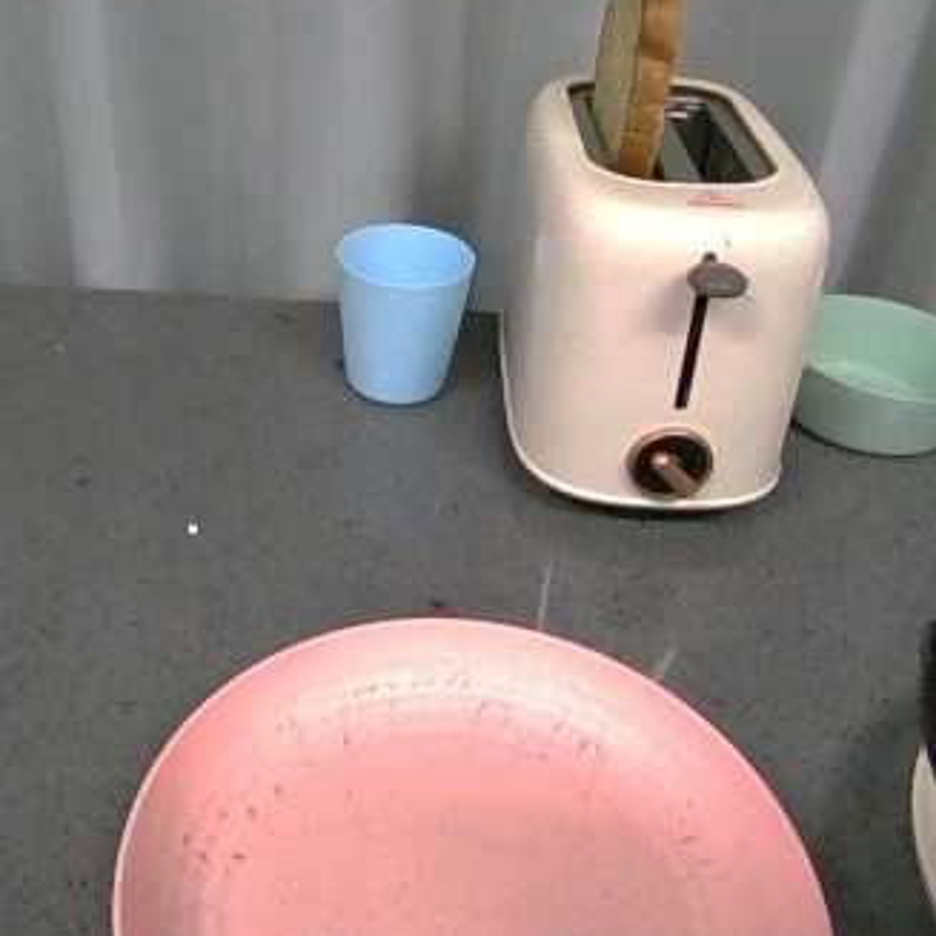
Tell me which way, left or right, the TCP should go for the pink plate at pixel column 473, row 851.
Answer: The pink plate at pixel column 473, row 851? right.
